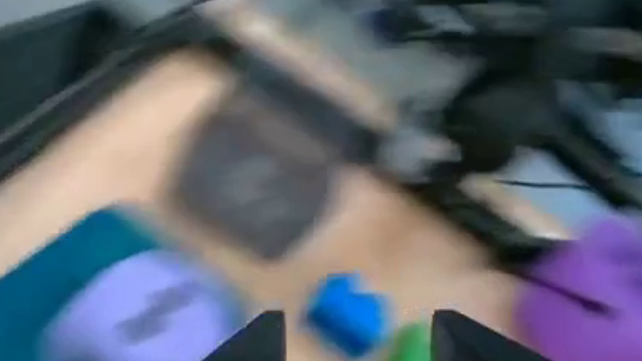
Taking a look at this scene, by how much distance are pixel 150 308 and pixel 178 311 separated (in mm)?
17

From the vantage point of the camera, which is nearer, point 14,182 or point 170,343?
point 170,343

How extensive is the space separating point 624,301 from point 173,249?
41.6cm

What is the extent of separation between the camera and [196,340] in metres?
0.303

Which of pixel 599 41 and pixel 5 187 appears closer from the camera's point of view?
pixel 599 41

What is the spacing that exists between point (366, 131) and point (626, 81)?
1.391 feet

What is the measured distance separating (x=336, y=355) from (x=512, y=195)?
0.473 m

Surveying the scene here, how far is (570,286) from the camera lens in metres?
0.549

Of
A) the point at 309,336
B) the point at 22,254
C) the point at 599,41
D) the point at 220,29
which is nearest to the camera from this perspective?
the point at 599,41

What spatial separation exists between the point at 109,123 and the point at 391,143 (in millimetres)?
352

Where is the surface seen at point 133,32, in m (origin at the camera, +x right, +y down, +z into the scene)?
(-0.193, -0.150, 0.564)

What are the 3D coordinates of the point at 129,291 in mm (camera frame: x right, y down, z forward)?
(-110, 63, 303)

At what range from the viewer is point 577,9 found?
0.957 ft

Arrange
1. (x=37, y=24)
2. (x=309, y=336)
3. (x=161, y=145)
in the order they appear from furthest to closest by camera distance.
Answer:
(x=37, y=24) > (x=161, y=145) > (x=309, y=336)

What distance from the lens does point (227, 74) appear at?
567 millimetres

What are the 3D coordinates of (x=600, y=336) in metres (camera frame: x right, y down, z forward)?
(0.275, 0.154, 0.528)

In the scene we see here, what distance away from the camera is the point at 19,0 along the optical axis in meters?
1.838

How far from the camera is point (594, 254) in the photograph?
0.538 meters

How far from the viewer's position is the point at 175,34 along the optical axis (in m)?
0.619

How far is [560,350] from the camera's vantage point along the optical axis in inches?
22.19

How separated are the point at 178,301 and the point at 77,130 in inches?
9.16

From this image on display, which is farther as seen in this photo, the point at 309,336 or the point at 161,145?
the point at 161,145

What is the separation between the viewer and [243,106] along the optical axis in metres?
0.599
